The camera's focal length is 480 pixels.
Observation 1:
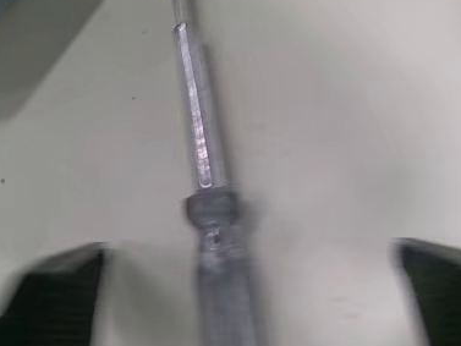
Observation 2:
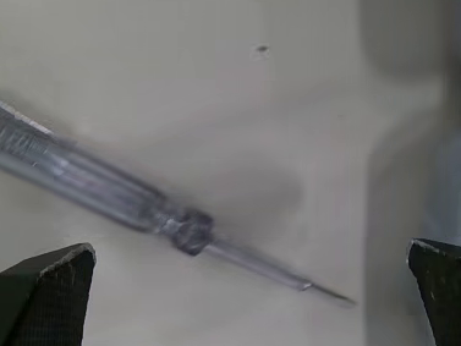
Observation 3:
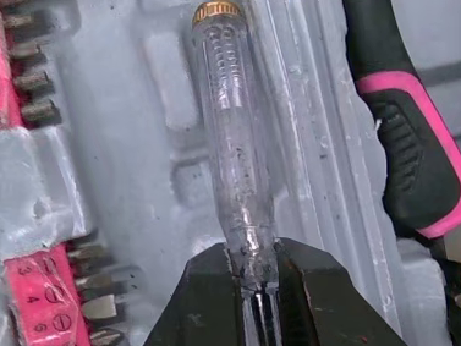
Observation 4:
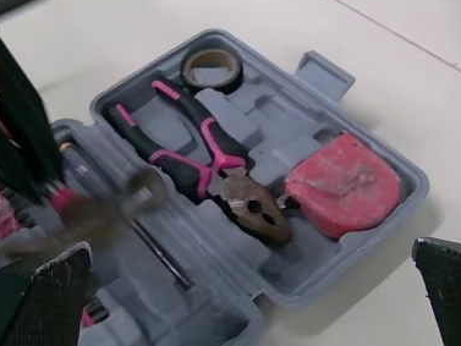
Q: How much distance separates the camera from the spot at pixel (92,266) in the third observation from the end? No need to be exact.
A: 10 cm.
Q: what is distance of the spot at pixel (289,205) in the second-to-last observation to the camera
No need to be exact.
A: 12 cm.
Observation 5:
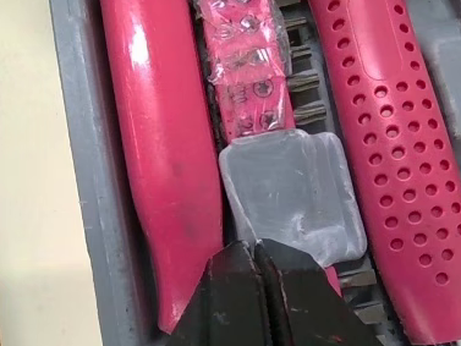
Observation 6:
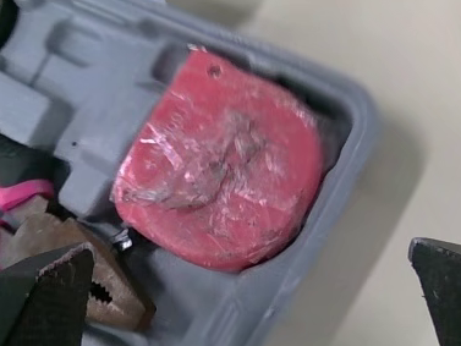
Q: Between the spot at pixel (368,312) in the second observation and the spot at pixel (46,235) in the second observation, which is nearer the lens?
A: The spot at pixel (46,235) in the second observation.
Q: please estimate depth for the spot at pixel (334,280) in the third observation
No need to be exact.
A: 8 cm.
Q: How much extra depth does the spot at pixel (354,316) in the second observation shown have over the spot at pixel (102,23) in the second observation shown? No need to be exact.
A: 5 cm.
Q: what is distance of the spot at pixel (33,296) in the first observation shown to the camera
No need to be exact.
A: 7 cm.
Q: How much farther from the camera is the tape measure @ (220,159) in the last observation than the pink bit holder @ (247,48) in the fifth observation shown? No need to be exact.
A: 2 cm.
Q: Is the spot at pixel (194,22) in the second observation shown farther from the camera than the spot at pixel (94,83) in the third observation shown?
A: No.
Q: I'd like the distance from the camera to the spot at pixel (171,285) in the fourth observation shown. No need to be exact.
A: 25 cm.
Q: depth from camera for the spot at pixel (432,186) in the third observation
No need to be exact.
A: 12 cm.
